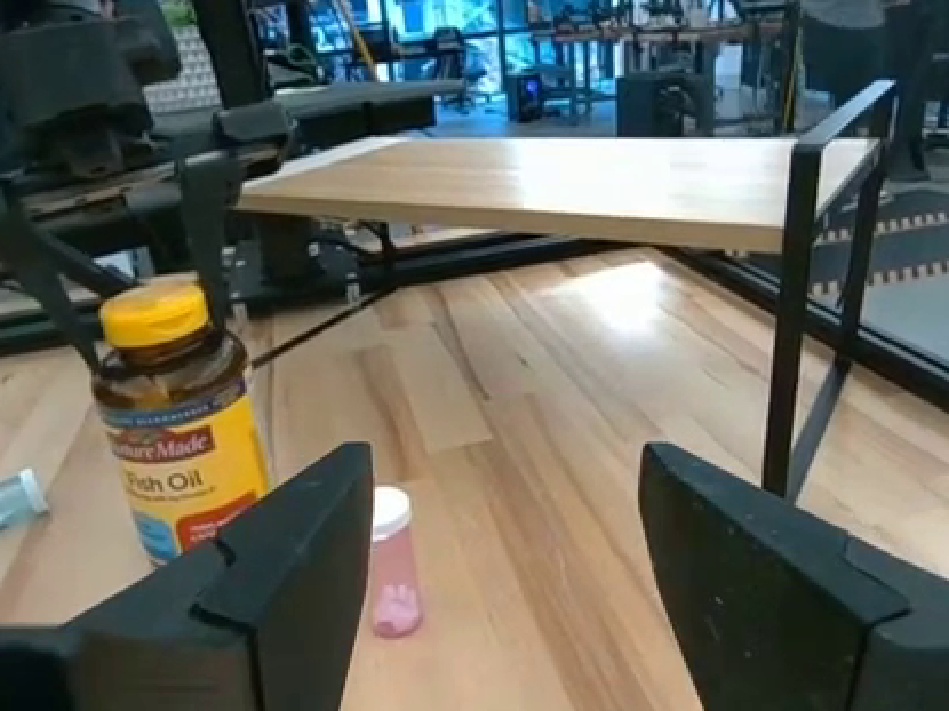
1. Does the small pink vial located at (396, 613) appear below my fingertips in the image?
Yes
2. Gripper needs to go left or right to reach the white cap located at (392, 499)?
Left
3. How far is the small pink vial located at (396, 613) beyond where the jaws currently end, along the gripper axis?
~6.1 in
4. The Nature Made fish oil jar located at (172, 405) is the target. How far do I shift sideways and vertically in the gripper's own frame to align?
Left by 4.9 in; down by 3.1 in
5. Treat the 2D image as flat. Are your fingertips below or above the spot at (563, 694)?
Above
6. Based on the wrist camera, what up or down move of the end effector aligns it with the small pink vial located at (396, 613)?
Down by 6.3 in
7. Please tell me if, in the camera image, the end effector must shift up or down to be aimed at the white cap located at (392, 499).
Down
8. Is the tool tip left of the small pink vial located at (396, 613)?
No
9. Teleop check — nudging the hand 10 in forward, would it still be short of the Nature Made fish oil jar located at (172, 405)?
No
